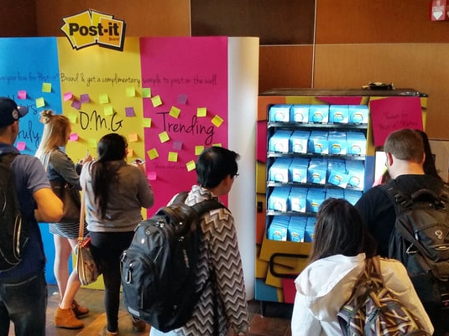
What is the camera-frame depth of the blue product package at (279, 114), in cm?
341.4
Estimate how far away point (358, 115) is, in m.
3.287
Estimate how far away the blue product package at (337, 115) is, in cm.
332.0
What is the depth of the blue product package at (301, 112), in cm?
337.1
